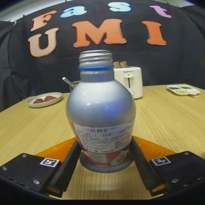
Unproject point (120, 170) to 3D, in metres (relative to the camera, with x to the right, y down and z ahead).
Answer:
(0.026, 0.113, 0.133)

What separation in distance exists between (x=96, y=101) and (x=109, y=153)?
2.71 inches

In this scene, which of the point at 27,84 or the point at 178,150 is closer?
the point at 178,150

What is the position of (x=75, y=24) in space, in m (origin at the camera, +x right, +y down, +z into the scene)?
(-0.182, -0.598, 0.559)

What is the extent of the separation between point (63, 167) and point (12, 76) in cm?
101.4

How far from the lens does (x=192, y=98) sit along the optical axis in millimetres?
356

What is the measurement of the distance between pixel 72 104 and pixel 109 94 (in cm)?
3.2

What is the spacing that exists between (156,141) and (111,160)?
0.366 feet

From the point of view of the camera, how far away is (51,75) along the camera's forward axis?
0.725 metres

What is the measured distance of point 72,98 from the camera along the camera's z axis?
9.2 centimetres

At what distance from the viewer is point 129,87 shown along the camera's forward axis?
0.404 m

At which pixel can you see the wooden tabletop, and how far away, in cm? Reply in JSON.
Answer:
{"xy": [181, 119], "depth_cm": 23.4}

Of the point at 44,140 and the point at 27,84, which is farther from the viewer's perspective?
the point at 27,84

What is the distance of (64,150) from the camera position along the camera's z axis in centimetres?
10.6

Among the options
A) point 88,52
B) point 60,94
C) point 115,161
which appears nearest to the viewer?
point 88,52

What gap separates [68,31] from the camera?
0.580 m

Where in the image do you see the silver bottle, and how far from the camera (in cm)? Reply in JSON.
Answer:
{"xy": [101, 115], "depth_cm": 8.3}

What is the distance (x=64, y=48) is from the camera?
63.6 centimetres

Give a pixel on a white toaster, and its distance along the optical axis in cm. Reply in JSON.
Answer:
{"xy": [130, 81], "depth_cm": 39.4}

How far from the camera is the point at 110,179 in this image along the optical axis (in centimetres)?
11.9

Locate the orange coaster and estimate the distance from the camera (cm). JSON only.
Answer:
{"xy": [153, 148], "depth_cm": 10.3}
